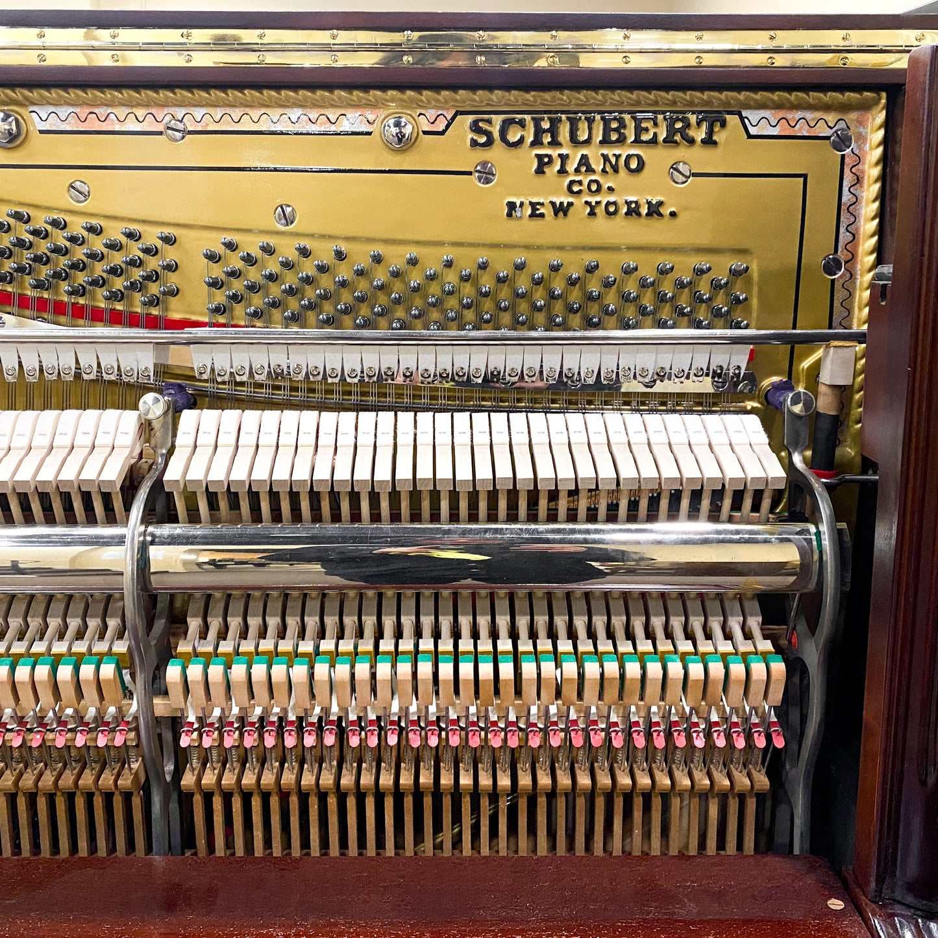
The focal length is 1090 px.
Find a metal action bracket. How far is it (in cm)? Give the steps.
Location: (824, 623)
Opposite edges: (805, 851), (809, 394)
Apparent size = √((809 − 805)² + (851 − 394)²) = 457 px
Actual size ≈ 31.6 cm
Depth = focal length × actual size ÷ apparent size = 1090 × 31.6 ÷ 457 = 75.4 cm
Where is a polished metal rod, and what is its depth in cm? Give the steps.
Location: (485, 555)
Opposite edges: (152, 560), (813, 555)
Apparent size = √((813 − 152)² + (560 − 555)²) = 661 px
Actual size ≈ 43.7 cm
Depth = focal length × actual size ÷ apparent size = 1090 × 43.7 ÷ 661 = 72.1 cm
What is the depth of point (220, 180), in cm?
77.9
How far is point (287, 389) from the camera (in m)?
0.811
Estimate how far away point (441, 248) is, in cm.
79.1
